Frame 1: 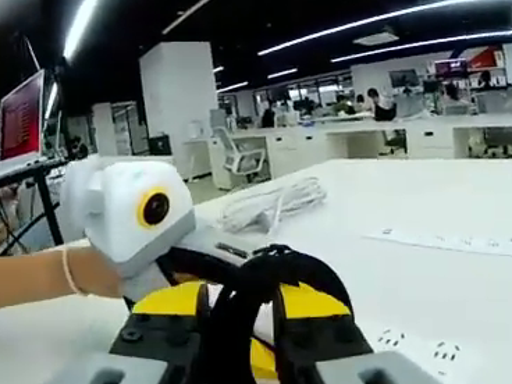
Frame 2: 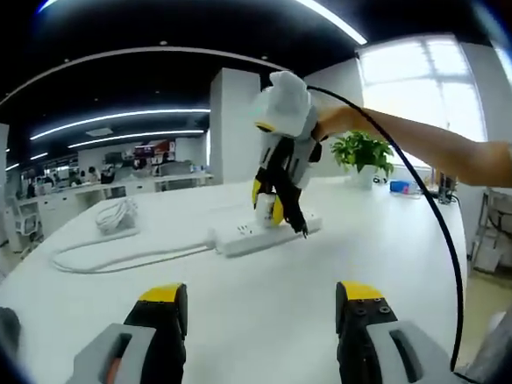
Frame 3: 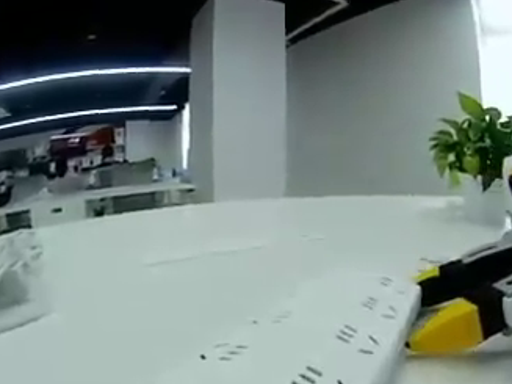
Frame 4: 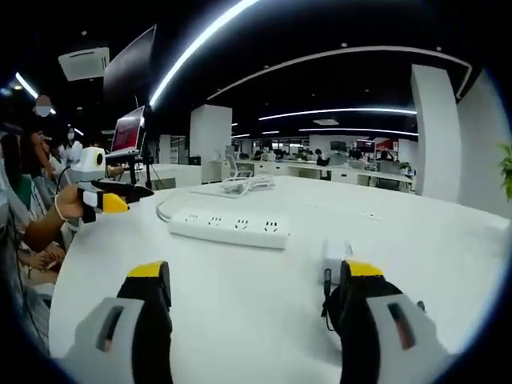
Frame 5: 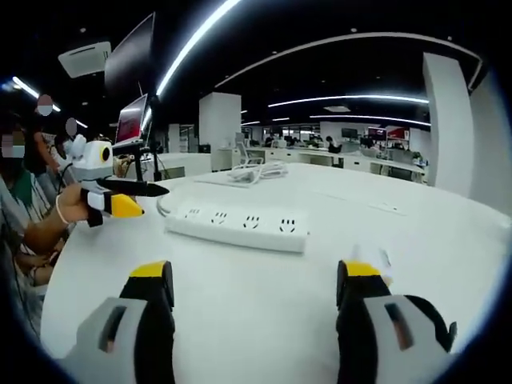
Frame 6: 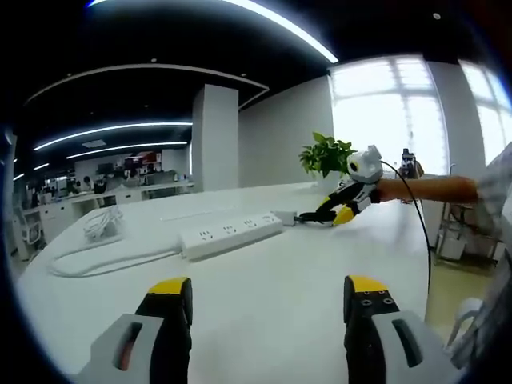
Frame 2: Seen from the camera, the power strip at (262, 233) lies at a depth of 0.28 metres.
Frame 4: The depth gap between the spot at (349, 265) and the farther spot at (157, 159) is 4.73 metres.
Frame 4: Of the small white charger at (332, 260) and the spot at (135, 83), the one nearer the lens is the small white charger at (332, 260).
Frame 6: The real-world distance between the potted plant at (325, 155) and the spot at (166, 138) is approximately 5.35 metres.
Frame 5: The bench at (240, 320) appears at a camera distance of 0.10 metres.
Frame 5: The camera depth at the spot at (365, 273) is 0.07 metres.
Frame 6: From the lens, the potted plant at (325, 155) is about 0.90 metres away.
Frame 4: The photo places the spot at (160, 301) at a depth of 0.06 metres.
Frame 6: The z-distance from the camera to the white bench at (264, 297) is 0.16 metres.
